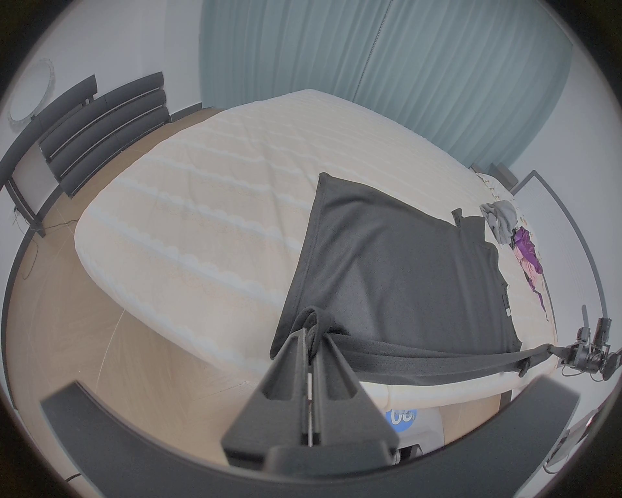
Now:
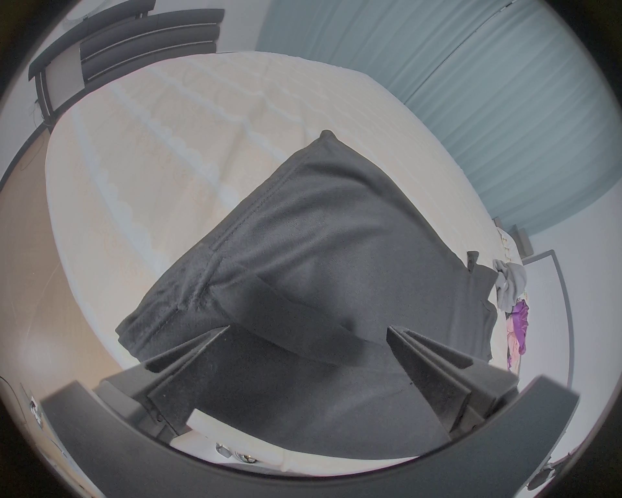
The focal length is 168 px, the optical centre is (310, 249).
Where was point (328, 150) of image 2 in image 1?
[332, 189]
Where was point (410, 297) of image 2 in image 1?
[418, 261]
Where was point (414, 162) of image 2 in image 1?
[385, 161]
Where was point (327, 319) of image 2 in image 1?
[377, 290]
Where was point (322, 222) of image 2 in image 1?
[350, 238]
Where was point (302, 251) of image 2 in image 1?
[348, 258]
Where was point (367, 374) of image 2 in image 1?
[411, 314]
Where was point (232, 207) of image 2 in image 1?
[299, 249]
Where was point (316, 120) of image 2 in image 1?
[308, 164]
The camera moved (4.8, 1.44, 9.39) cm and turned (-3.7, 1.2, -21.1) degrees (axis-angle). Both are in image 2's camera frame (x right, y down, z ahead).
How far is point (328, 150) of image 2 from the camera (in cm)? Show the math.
In image 1: (332, 189)
Lens distortion: too large to triangulate
Depth by eye ≈ 18.6 cm
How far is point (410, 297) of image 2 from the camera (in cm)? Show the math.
In image 1: (418, 261)
Lens distortion: too large to triangulate
Depth by eye ≈ 17.0 cm
